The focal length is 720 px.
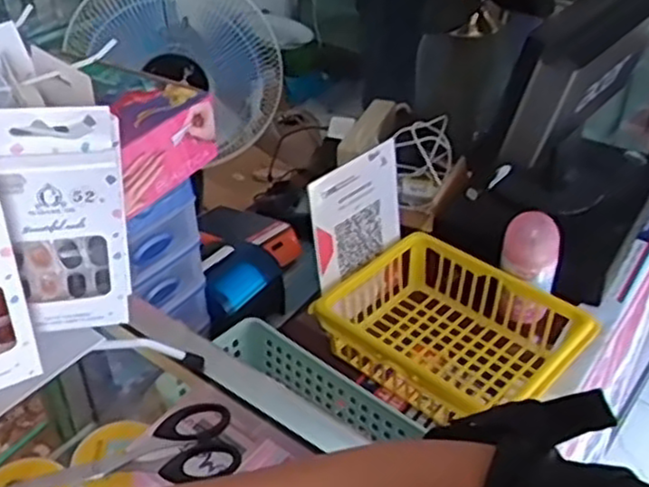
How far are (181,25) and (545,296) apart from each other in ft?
3.277

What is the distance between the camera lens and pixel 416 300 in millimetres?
928

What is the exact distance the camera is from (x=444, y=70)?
1088mm

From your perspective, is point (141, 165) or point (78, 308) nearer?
point (78, 308)

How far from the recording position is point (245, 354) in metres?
0.790

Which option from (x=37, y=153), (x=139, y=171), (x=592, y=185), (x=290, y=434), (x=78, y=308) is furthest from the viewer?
(x=592, y=185)

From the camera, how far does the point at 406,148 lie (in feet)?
3.517

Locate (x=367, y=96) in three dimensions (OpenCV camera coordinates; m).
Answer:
(0.148, -0.501, 2.470)

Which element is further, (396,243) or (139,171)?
(396,243)

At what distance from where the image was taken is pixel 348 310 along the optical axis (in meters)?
0.877

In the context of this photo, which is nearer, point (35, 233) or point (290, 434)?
point (35, 233)

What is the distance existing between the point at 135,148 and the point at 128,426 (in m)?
0.263

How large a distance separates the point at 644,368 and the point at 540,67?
1.278 m

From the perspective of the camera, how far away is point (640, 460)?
158.3cm

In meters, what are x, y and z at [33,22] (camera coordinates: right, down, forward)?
(-0.768, -0.585, 1.901)

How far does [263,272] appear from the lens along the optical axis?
871 millimetres

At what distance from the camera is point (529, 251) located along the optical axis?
2.772ft

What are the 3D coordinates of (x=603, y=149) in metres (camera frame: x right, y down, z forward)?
(0.401, -0.135, 1.049)

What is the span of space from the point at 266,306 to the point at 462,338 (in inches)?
9.48

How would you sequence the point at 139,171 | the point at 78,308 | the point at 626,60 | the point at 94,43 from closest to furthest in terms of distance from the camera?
the point at 78,308
the point at 139,171
the point at 626,60
the point at 94,43

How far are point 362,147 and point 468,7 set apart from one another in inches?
9.85

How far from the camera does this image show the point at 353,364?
0.836 m

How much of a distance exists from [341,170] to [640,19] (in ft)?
1.437
